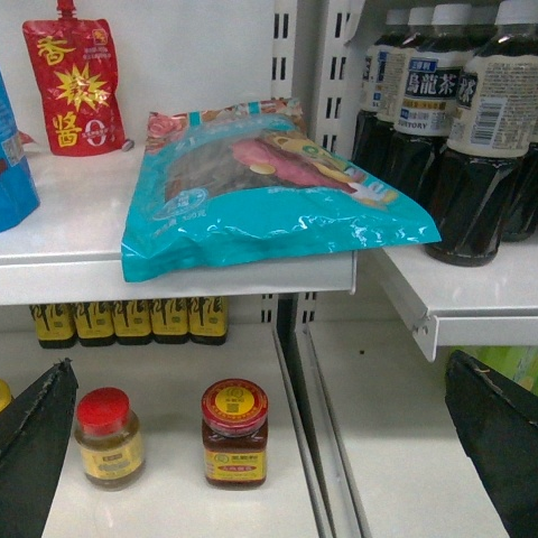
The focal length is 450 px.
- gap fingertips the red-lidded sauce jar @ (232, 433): 0.37 m.
